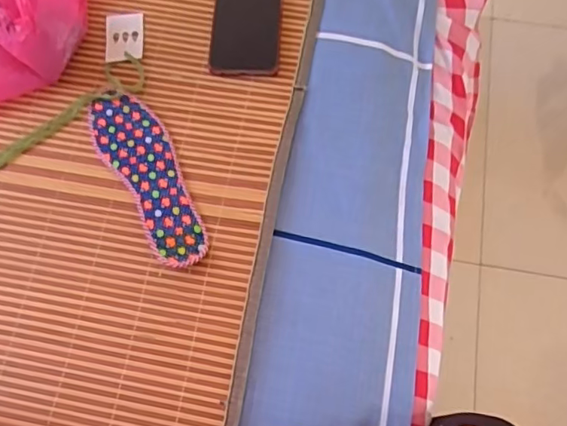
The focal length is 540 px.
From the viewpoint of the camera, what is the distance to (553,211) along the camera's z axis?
42.98 inches

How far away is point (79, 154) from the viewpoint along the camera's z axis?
0.562m

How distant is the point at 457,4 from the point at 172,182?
1.321ft

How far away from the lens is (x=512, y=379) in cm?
95.3

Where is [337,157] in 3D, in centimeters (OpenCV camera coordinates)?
(5.6, -5.7, 57.2)

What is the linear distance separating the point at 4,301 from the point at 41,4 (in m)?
0.299

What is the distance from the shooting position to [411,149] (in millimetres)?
586

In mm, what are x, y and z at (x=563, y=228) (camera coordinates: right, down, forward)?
(547, 32, 1074)

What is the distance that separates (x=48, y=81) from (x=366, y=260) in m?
0.385

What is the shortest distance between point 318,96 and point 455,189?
0.600 ft

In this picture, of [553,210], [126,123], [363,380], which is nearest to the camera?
[363,380]

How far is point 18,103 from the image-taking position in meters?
0.585

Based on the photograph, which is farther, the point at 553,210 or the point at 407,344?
the point at 553,210

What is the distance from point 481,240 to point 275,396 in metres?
0.699

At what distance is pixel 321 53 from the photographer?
606 mm

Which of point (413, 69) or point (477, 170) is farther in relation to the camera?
point (477, 170)

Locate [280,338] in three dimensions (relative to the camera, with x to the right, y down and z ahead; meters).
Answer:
(-0.003, 0.117, 0.499)

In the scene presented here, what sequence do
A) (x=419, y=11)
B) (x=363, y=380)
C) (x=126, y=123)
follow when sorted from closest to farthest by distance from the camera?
1. (x=363, y=380)
2. (x=126, y=123)
3. (x=419, y=11)

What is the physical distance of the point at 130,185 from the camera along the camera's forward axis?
543 mm

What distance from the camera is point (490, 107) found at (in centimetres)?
116.8

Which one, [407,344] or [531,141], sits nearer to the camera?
[407,344]

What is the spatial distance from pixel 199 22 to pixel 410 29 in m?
0.240

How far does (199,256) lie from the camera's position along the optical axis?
51.4 centimetres
